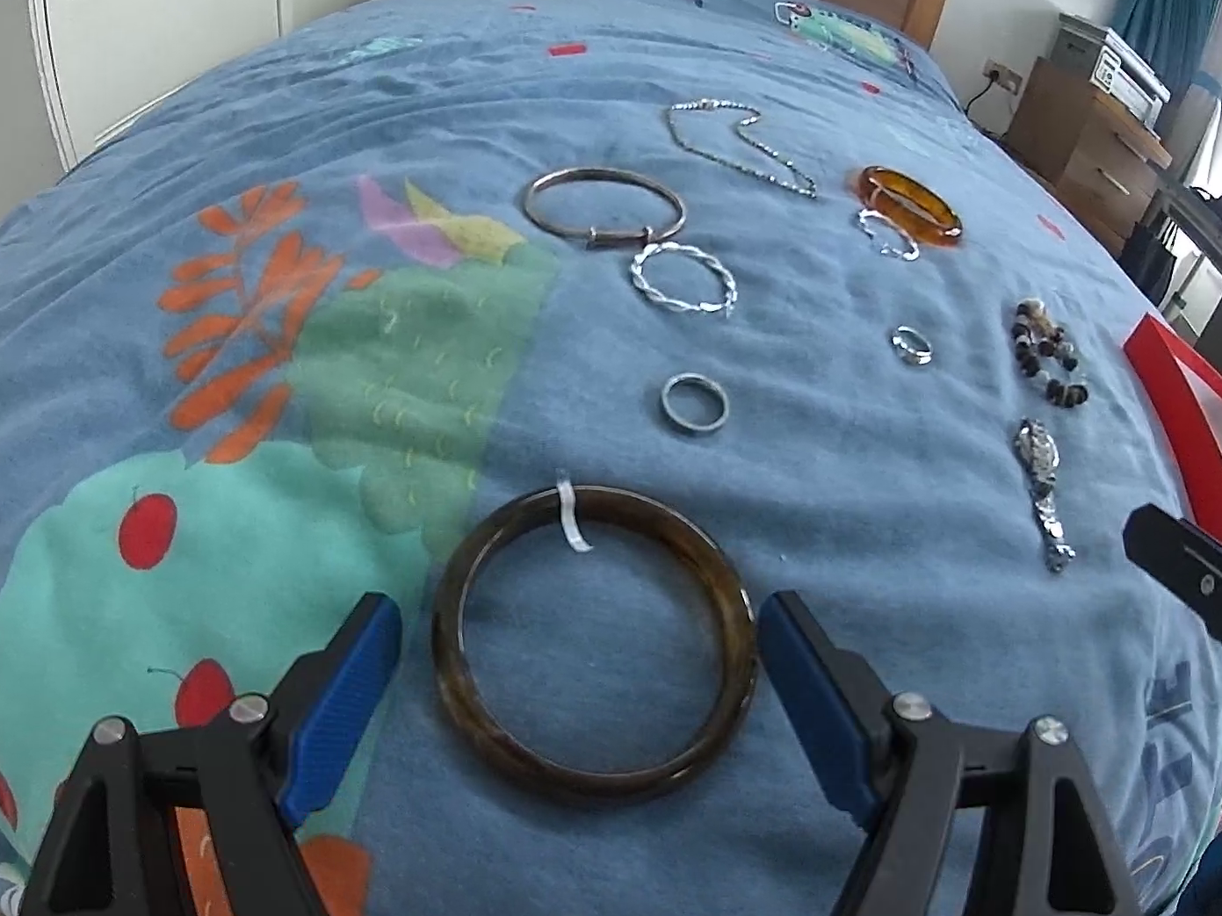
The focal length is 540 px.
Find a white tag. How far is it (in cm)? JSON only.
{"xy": [580, 544], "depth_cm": 12.8}
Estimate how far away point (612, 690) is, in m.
0.108
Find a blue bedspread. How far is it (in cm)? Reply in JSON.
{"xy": [234, 381], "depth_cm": 14.7}
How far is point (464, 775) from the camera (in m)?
0.093
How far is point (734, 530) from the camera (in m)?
0.134
